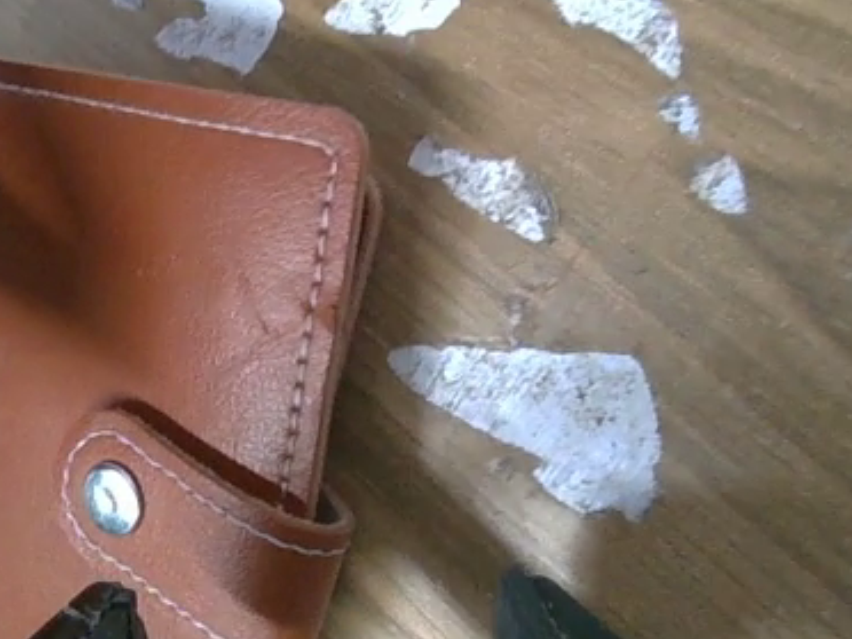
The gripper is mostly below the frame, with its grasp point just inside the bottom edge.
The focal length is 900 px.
1. What lateral offset do the fingertips have to make up to be aligned with the leather cover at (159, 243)? Give it in cm.
Left 2.0 cm
2. For the gripper to line up with the leather cover, what vertical move in the tool frame is needed? Give it in cm.
Up 3.2 cm
3. What is the depth gap between the gripper fingertips and the leather cover, along the approach direction only? Give it in cm.
3.1 cm
